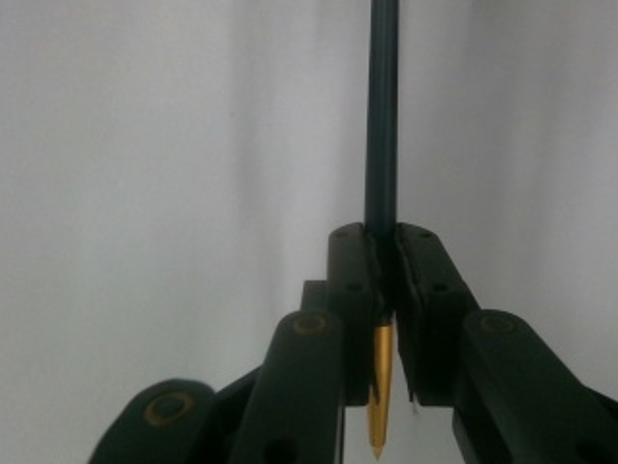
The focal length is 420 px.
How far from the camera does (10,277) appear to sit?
156 millimetres

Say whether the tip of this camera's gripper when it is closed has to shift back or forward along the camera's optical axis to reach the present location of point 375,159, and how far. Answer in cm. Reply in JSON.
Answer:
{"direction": "back", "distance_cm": 2.4}

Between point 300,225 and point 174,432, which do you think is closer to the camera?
point 174,432

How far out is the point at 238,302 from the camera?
6.23 inches

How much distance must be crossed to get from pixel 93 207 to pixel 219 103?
0.06 m

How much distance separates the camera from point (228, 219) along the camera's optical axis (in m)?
0.16

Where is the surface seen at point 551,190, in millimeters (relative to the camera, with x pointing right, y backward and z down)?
(96, -159, -17)

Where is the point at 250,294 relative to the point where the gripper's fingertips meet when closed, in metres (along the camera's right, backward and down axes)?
(-0.040, -0.046, 0.016)

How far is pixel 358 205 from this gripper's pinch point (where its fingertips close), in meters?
0.05

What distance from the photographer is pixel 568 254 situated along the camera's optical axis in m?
0.16

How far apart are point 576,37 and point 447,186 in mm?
78

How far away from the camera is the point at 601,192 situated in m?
0.16

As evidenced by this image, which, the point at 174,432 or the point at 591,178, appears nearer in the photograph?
the point at 174,432

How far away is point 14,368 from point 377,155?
15.3 centimetres

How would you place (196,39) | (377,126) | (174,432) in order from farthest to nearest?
(196,39)
(377,126)
(174,432)

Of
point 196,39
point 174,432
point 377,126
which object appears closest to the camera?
point 174,432

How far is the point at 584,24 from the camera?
154 mm

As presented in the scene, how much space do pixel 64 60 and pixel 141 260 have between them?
0.07m

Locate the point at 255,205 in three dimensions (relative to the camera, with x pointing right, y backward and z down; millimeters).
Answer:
(-19, -156, -10)

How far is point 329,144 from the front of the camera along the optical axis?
155 millimetres

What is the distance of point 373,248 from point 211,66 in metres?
0.10

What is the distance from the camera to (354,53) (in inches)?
6.03

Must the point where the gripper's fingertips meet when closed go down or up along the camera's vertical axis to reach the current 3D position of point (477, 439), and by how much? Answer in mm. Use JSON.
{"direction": "down", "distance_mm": 24}

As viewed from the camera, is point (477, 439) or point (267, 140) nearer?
point (477, 439)

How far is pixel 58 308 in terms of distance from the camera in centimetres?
15.7

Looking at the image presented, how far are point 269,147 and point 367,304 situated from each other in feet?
0.31

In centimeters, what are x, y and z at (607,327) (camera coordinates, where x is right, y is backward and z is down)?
(12.3, -16.3, 4.0)
